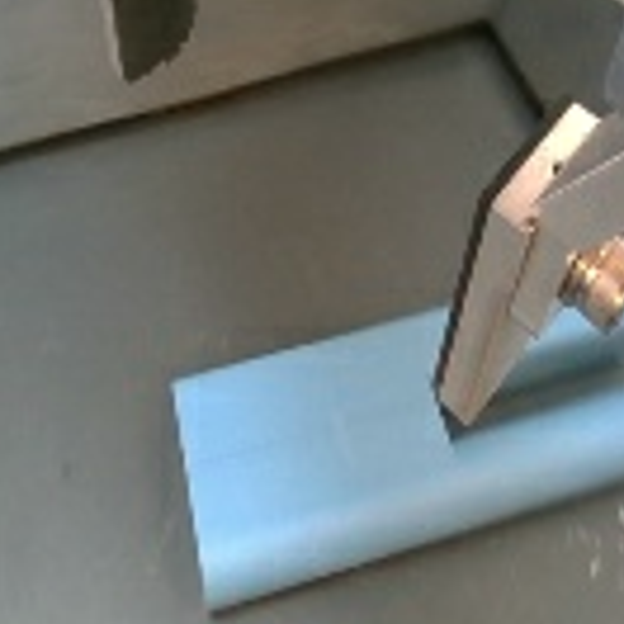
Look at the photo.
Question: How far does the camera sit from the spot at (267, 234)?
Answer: 27.5 centimeters

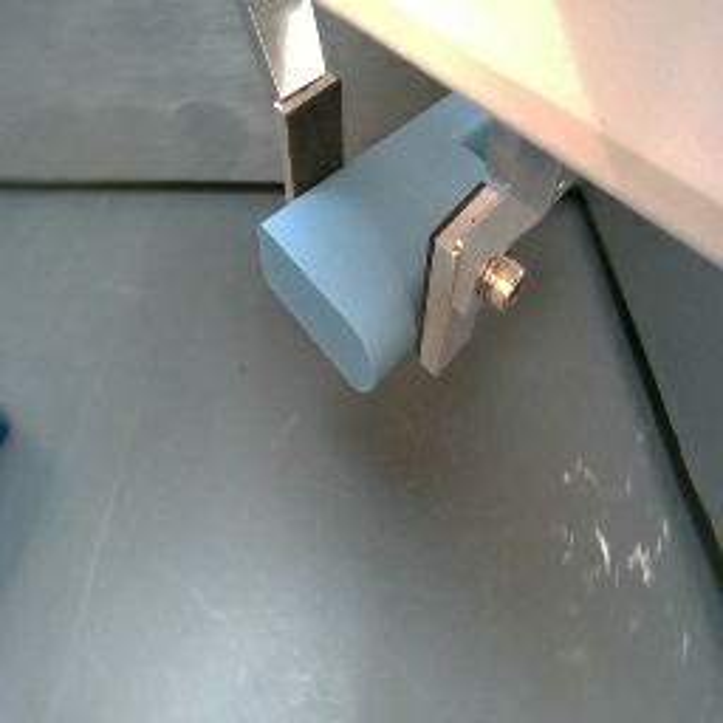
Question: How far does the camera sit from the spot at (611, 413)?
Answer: 21.2 centimeters

